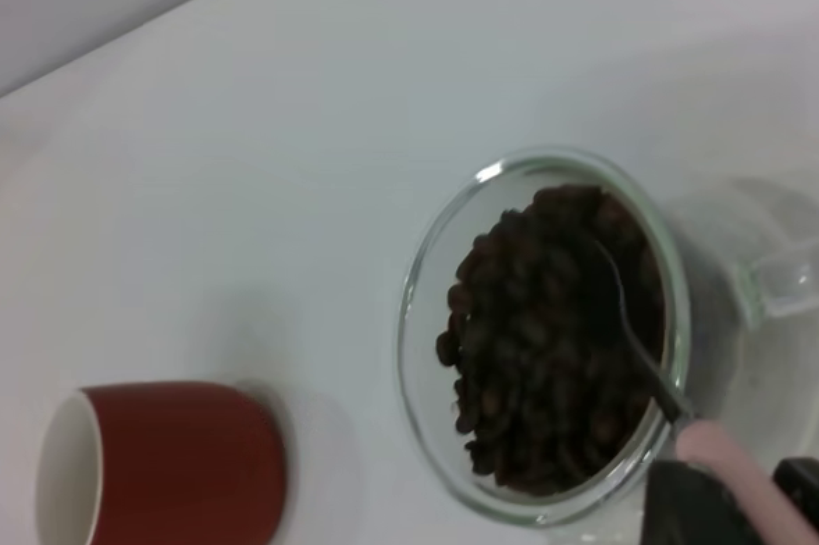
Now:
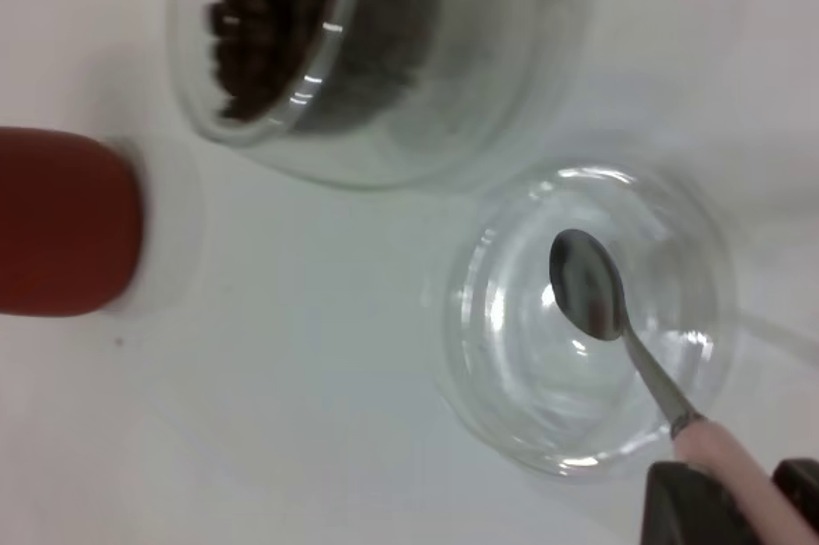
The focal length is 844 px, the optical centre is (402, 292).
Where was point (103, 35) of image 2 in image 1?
[237, 272]
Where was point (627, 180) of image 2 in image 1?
out of view
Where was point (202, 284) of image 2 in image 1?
out of view
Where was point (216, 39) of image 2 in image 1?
[454, 368]
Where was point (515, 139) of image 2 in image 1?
hidden
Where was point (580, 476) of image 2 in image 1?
out of view
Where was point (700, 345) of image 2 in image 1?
out of view
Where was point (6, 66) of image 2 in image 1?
[119, 286]
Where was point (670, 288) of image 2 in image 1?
out of view
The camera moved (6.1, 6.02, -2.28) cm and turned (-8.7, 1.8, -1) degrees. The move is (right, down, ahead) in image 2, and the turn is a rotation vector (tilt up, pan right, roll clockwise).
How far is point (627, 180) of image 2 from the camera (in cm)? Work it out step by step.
In image 1: out of view, so can't triangulate
Depth ≈ 22.8 cm
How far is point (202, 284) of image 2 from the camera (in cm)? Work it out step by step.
In image 1: out of view, so can't triangulate
Depth ≈ 38.3 cm
